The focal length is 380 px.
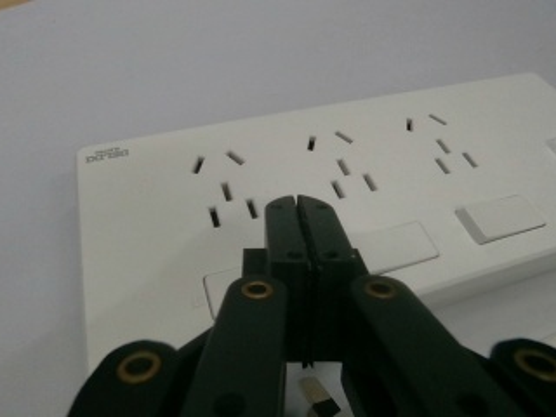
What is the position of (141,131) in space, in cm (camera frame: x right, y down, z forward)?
(-6.4, -3.6, 17.4)

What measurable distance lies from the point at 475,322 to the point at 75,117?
0.627ft

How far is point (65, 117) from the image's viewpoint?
17.5 centimetres

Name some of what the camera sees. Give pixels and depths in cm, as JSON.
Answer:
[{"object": "metal plug prong", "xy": [315, 393], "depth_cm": 9.3}]

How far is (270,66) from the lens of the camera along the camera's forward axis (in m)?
0.213

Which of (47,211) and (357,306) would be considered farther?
(47,211)

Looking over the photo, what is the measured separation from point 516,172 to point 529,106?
0.149ft

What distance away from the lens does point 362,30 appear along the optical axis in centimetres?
24.5

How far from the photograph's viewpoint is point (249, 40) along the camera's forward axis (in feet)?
0.744

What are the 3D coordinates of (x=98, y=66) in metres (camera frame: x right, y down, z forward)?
(-0.098, -0.077, 0.200)

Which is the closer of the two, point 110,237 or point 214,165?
point 110,237

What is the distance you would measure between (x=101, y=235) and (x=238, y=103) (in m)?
0.106

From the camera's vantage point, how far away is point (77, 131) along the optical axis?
171 mm

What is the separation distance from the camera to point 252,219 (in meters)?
0.122

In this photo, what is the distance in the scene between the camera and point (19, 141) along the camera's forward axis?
0.164 m

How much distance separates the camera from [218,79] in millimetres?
203

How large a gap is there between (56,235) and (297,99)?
13.1cm
